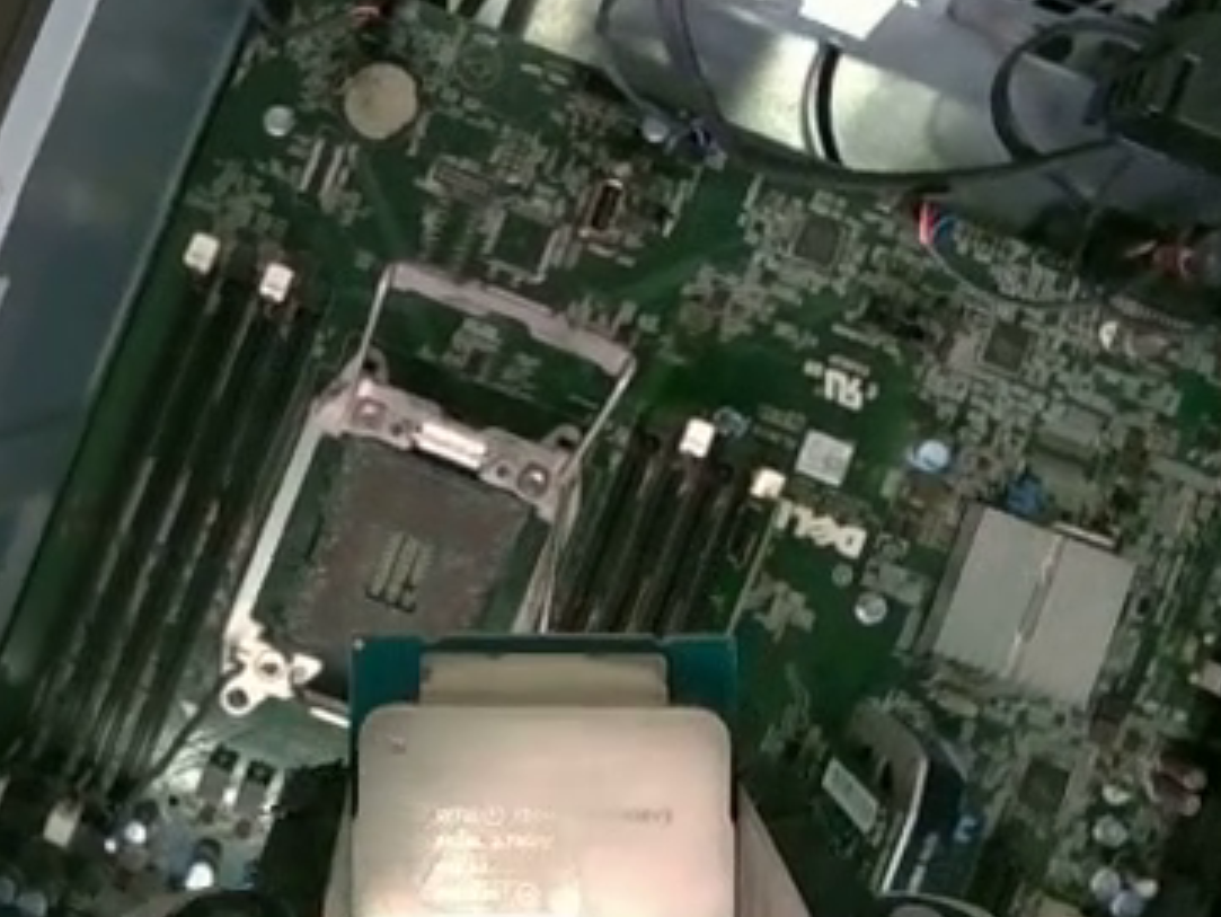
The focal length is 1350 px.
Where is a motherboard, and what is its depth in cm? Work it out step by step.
Pixel: (478, 356)
Endpoints: (100, 400), (1202, 805)
Apparent size = √((1202 − 100)² + (805 − 400)²) = 1174 px
Actual size ≈ 30.9 cm
Distance from the camera = focal length × actual size ÷ apparent size = 1350 × 30.9 ÷ 1174 = 35.5 cm
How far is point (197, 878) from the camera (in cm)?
34.4
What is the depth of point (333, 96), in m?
0.36
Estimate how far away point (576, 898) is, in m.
0.15
